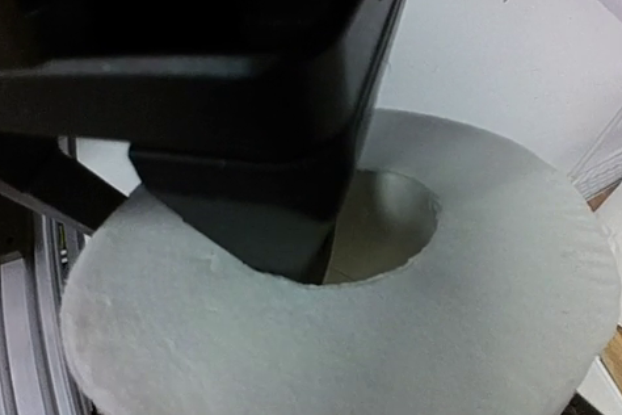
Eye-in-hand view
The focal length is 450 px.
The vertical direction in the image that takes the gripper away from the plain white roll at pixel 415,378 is down.
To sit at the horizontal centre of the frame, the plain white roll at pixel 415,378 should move left.
